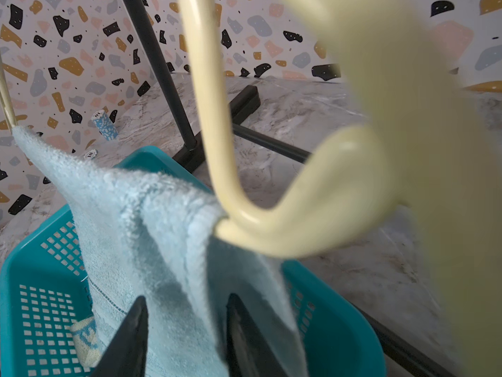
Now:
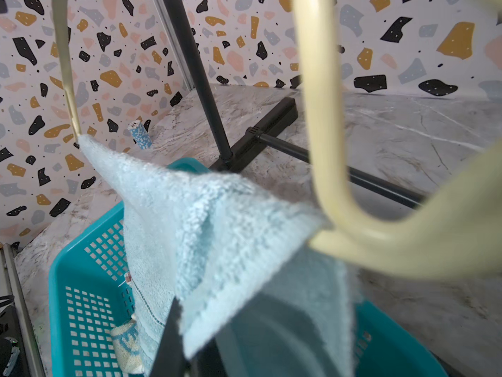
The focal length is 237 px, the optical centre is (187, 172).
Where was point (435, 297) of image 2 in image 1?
[375, 267]
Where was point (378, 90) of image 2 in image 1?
[333, 79]
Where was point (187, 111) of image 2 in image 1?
[154, 101]
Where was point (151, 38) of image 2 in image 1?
[114, 24]
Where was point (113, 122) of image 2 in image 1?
[76, 113]
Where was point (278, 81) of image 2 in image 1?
[243, 70]
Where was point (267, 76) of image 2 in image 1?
[232, 65]
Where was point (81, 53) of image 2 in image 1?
[36, 38]
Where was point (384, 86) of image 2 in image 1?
[338, 74]
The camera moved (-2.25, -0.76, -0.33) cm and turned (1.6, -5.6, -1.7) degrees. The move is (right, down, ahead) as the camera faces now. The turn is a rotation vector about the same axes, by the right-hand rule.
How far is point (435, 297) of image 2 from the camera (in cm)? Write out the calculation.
In image 1: (375, 267)
Lens distortion: small, but non-square pixels can throw off triangulation
Estimated depth ≈ 24.4 cm
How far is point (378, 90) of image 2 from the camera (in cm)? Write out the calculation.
In image 1: (333, 79)
Lens distortion: small, but non-square pixels can throw off triangulation
Estimated depth ≈ 48.4 cm
